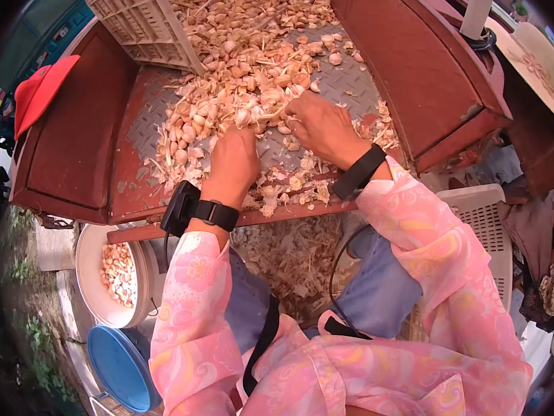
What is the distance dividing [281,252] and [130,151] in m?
0.53

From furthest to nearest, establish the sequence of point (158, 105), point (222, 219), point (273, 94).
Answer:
1. point (158, 105)
2. point (273, 94)
3. point (222, 219)

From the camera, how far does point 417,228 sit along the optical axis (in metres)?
0.22

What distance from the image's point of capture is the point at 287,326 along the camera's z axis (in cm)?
40.1

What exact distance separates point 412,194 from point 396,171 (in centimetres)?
3.4

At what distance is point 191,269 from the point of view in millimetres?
209

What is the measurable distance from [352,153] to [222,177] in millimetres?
160

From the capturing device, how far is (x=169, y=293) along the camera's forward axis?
19.9 cm

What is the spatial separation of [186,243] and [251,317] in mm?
234

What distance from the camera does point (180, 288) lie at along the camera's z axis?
0.20 metres

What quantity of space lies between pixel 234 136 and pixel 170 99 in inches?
11.25

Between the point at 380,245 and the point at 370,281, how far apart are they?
0.207 feet

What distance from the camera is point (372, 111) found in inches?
14.45

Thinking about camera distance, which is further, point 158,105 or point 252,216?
point 158,105

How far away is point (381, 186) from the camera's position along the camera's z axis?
9.09 inches

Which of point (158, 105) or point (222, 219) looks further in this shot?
point (158, 105)

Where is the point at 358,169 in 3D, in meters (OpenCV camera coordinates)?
(0.095, -0.045, 0.233)

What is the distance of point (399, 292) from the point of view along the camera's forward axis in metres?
0.28

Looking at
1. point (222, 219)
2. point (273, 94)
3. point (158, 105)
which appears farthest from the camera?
point (158, 105)

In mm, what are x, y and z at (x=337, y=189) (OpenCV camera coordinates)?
(74, -22, 252)

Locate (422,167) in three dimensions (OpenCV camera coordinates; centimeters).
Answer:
(24.2, -6.9, 29.1)

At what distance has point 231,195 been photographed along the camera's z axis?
242 mm
